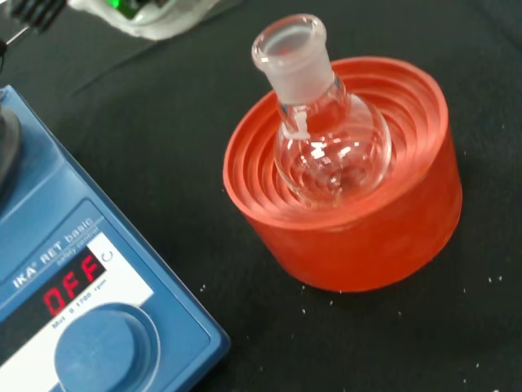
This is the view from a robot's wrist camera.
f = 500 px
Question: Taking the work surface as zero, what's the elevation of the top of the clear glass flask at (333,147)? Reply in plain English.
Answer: Its top is 95 mm up.

